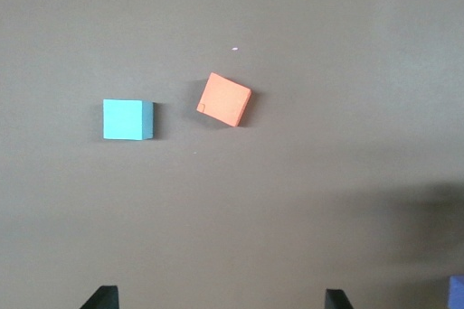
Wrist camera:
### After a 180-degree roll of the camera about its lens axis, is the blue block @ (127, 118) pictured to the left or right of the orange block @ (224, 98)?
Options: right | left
right

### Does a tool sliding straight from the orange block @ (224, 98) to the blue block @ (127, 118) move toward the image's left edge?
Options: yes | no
yes

